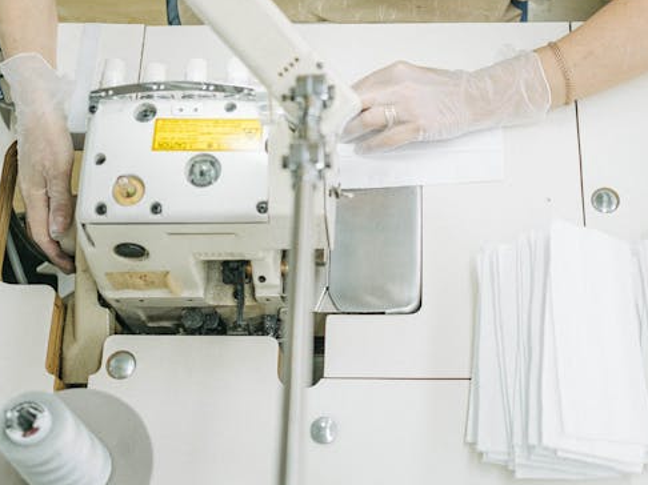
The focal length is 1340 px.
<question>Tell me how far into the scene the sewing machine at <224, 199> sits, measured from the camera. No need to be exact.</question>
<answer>roughly 93cm</answer>
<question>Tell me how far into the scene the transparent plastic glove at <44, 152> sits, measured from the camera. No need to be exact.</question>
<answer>roughly 104cm</answer>
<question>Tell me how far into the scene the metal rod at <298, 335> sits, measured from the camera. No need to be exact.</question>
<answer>roughly 76cm</answer>
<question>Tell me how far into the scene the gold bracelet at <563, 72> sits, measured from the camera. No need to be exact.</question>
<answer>roughly 111cm</answer>
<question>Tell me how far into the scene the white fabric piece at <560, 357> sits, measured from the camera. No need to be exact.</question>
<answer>roughly 99cm</answer>
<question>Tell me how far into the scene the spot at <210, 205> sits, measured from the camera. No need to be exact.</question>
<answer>roughly 92cm</answer>
